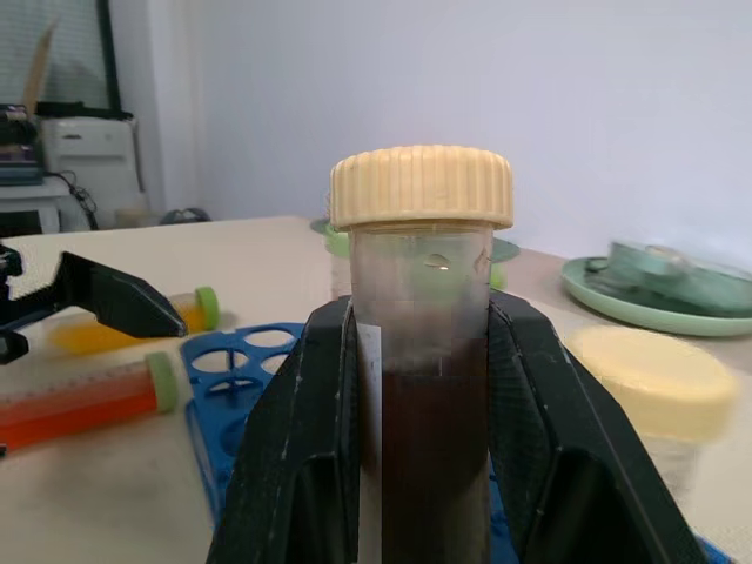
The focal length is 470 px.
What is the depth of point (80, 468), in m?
0.216
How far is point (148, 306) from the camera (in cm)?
20.1
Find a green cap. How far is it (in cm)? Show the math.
Pixel: (158, 361)
Edges: (156, 352), (170, 410)
Apparent size = sqrt((170 - 156)^2 + (410 - 352)^2) = 60 px
Actual size: about 3.4 cm
Depth = focal length * actual size / apparent size = 470 * 3.4 / 60 = 26.6 cm
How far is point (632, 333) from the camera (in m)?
0.116
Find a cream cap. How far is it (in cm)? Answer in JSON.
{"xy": [421, 181], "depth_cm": 7.3}
